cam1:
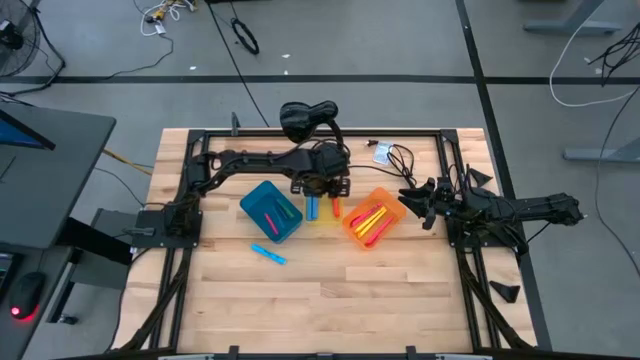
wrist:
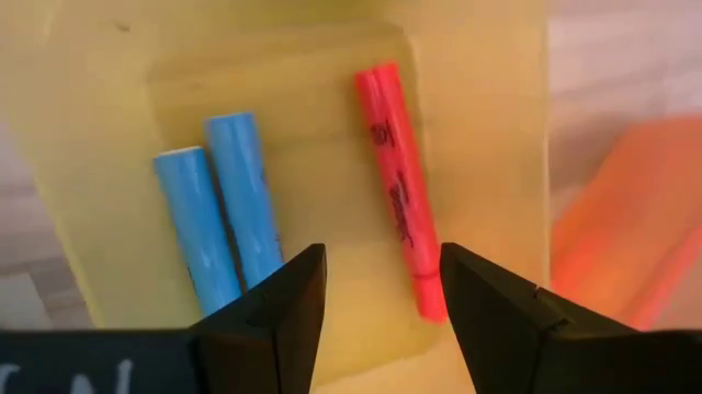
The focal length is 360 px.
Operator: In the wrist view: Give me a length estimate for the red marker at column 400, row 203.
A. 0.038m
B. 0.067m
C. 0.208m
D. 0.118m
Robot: D.
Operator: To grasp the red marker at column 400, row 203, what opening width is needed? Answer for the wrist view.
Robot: 0.016m
